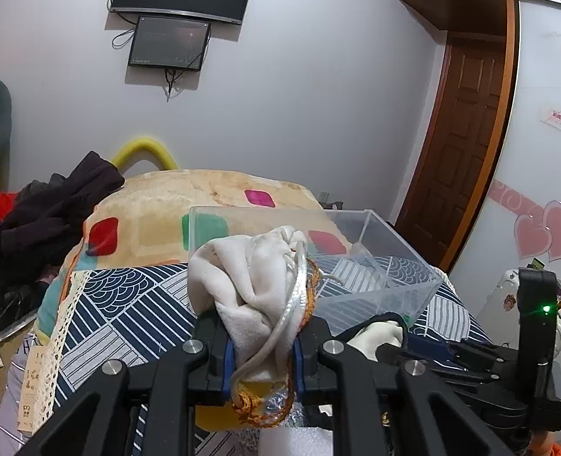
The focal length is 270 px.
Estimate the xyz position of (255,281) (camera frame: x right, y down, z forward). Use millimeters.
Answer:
(-9, 18, 92)

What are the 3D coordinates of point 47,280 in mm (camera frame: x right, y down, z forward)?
(-558, 129, 453)

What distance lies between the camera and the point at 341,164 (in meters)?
1.90

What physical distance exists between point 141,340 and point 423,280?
302 mm

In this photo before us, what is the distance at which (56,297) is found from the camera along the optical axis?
37.0cm

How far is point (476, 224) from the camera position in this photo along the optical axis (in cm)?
111.2

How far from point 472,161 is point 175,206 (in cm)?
201.4

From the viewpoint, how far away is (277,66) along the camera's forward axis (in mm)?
1375

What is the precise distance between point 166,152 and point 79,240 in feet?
3.16

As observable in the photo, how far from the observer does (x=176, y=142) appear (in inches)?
54.35

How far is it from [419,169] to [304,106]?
3.967 feet

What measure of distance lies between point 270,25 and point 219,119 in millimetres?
654

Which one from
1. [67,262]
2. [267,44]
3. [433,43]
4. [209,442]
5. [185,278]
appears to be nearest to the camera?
[209,442]

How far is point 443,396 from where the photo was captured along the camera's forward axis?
2.03 inches

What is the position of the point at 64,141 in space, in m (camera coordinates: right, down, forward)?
(-1.189, -0.485, 1.074)

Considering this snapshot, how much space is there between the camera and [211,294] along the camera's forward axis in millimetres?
91

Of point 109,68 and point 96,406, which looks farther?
point 109,68

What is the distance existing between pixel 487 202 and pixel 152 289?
4.713 ft

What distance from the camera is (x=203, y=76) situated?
125.2cm

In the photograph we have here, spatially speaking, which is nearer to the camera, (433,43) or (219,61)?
(219,61)

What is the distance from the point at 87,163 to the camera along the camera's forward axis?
26.26 inches

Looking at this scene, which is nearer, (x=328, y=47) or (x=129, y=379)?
(x=129, y=379)

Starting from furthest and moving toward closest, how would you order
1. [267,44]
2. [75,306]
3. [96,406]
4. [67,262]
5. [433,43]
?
[433,43], [267,44], [67,262], [75,306], [96,406]
